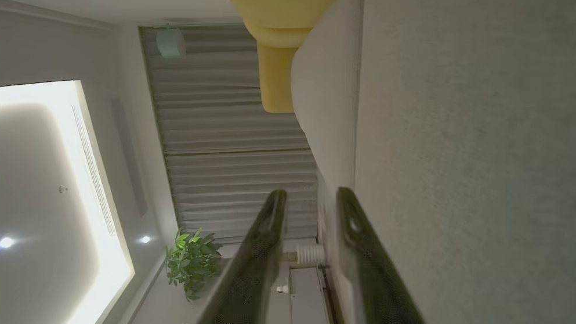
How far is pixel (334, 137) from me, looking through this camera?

69 cm

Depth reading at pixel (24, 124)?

224 cm

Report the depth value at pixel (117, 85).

348 cm

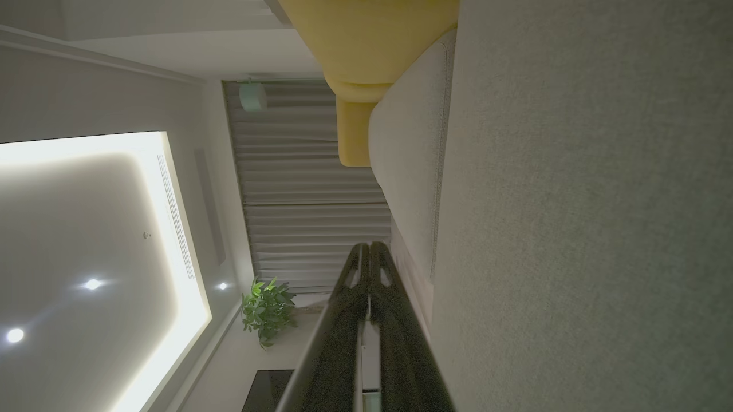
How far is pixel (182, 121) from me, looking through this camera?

303 cm

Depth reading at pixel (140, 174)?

246 cm

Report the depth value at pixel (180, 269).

300 cm

